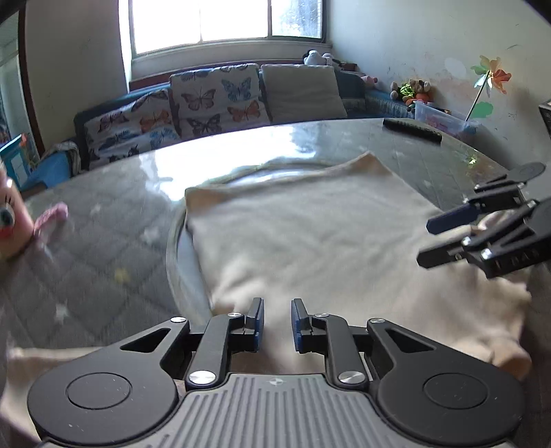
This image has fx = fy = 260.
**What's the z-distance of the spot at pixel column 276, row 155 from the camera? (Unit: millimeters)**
411

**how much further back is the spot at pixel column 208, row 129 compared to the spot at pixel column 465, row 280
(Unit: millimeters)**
1335

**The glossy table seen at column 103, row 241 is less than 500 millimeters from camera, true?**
yes

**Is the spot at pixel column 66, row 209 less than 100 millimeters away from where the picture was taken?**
no

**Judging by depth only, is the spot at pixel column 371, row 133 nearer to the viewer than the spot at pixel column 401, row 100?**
yes

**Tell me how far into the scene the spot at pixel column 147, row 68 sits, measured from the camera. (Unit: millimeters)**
1720

